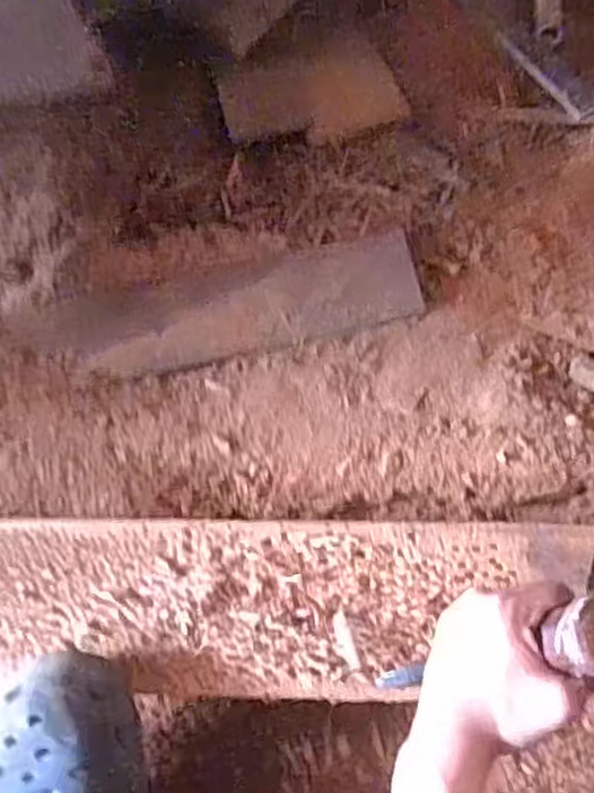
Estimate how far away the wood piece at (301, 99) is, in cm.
80.4
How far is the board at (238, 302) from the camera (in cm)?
68.2
